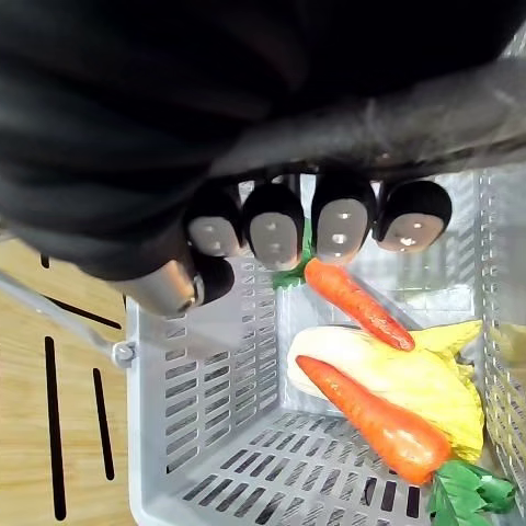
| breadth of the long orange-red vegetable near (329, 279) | 28 millimeters. |
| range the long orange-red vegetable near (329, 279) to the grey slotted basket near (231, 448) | 182 millimeters. |
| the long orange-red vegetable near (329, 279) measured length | 131 millimeters. |
